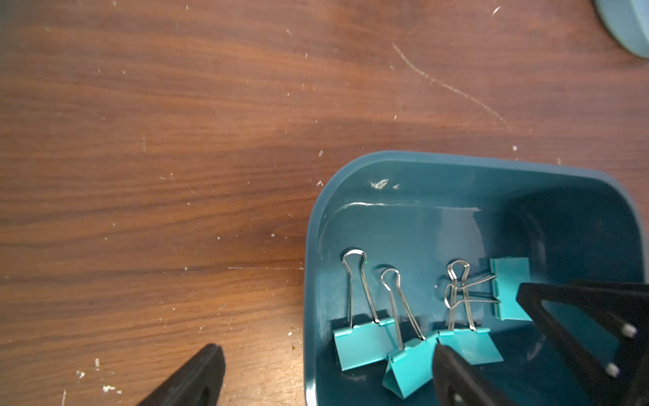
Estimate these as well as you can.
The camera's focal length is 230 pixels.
Seen from the wrist camera, the teal binder clip at <363, 341> is offset from the fingertips by 3.0 centimetres to the right.
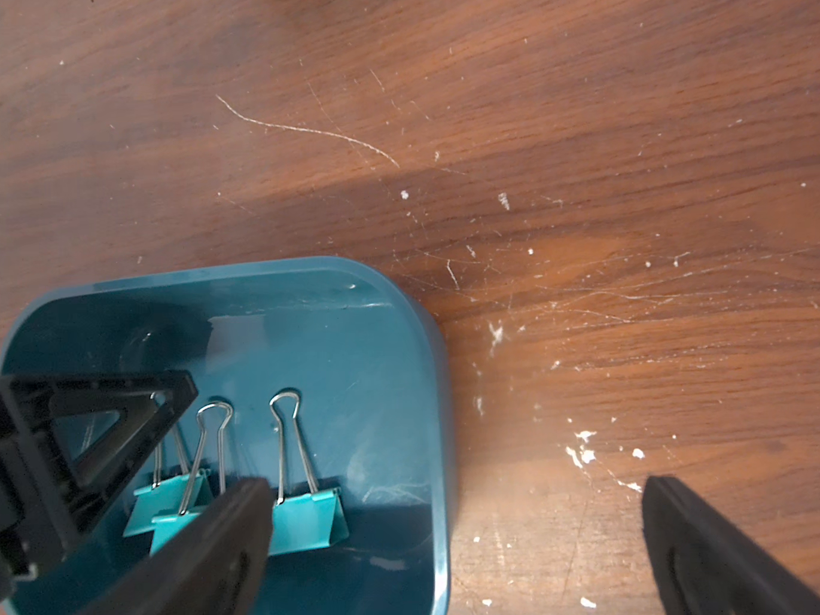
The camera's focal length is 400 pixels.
Seen from the wrist camera, the teal binder clip at <308, 515> is offset from the fingertips by 7.4 centimetres to the left.
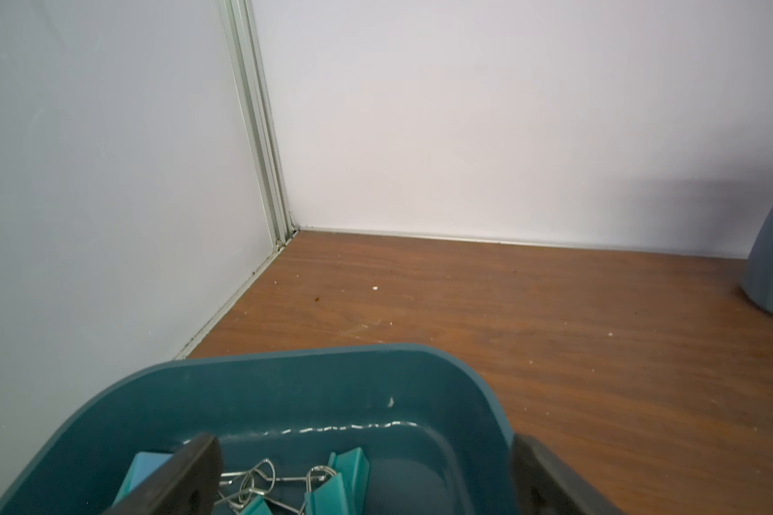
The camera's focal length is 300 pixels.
Seen from the wrist camera, the dark teal storage box at <396, 400> is offset from the fingertips by 2.7 centimetres to the right.
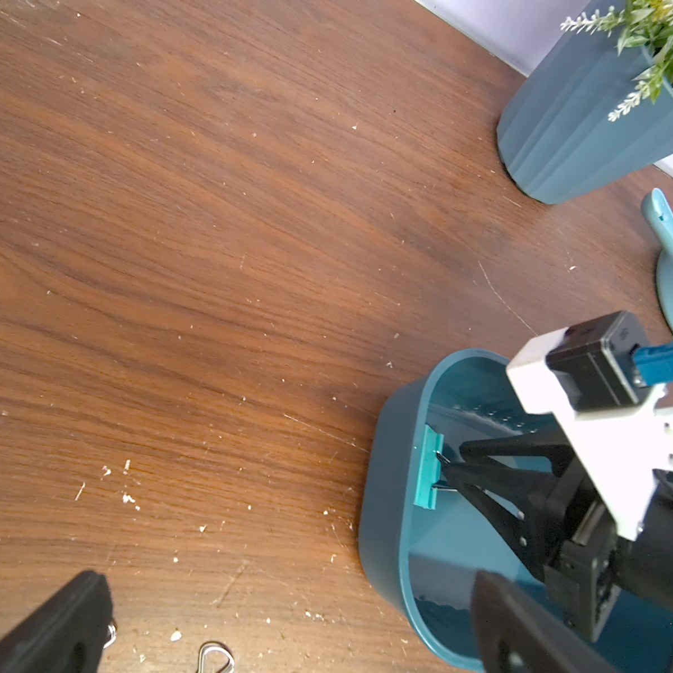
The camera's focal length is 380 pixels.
Seen from the wrist camera, the dark teal storage box at <424, 550> is offset from the fingertips by 9.9 centimetres to the right.
